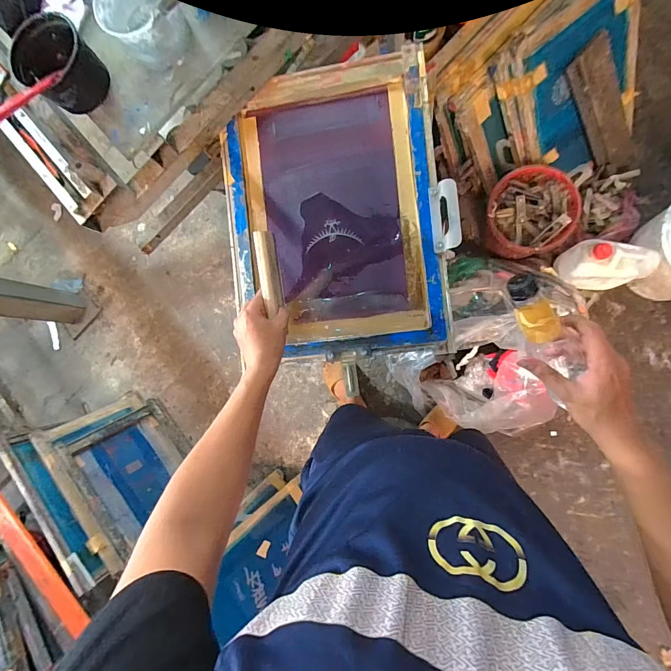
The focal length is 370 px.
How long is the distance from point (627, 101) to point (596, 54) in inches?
8.33

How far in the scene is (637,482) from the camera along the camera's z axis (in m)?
0.372

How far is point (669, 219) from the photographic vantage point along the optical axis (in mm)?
922

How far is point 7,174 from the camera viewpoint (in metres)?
1.512

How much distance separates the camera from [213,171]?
708 mm

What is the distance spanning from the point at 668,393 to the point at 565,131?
873mm

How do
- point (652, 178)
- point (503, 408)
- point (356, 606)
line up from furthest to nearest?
point (652, 178)
point (503, 408)
point (356, 606)

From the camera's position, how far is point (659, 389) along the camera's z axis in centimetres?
116.4

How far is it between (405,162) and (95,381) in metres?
1.477

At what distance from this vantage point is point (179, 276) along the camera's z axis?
148.1cm

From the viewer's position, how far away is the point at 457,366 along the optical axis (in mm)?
1184

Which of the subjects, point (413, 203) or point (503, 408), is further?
point (503, 408)

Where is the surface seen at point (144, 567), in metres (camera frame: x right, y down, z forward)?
(-0.156, 0.189, 0.297)

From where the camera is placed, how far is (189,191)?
72.7cm

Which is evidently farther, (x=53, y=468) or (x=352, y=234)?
(x=53, y=468)

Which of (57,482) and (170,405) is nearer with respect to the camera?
(57,482)

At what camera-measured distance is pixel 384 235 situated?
2.245ft

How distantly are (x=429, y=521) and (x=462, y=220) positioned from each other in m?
1.222

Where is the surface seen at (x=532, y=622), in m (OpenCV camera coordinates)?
(0.117, 0.171, 0.217)

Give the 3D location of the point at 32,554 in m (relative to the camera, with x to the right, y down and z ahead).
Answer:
(-0.770, 0.557, 0.927)

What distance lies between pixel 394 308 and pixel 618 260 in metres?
0.741

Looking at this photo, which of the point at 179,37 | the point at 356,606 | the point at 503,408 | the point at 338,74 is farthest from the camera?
the point at 503,408

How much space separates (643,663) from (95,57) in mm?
949
